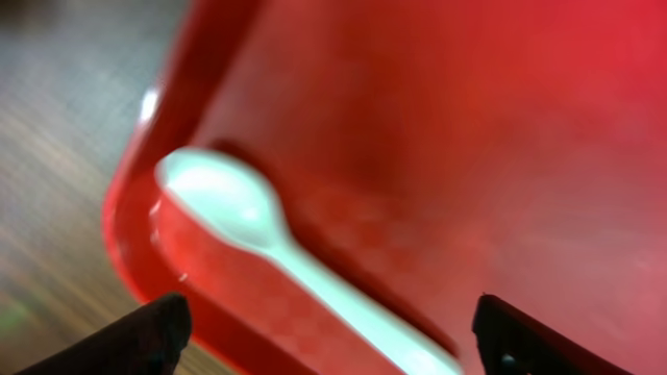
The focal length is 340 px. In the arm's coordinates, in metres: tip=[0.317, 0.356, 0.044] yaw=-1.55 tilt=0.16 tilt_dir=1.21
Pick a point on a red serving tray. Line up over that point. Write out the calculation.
Red serving tray: pixel (445, 123)
Spot straight below the gripper: (348, 228)
Gap right in the picture ≈ 0.033 m
Gap up in the picture ≈ 0.045 m
Picture right, in the arm's axes = (cos(yaw), sin(yaw)) = (cos(-1.55), sin(-1.55)) = (0.021, -1.000)
Picture up, in the arm's axes = (-sin(yaw), cos(yaw)) = (1.000, 0.021)
Move = gap right * picture right + gap up * picture up = 0.033 * (0.021, -1.000) + 0.045 * (1.000, 0.021) = (0.046, -0.032) m
Target = tip + move = (0.317, 0.356) + (0.046, -0.032) = (0.363, 0.324) m
Distance to move = sqrt(0.046^2 + (-0.032)^2) = 0.056 m
Already lined up (within 0.02 m)? 0.056 >= 0.02, so no
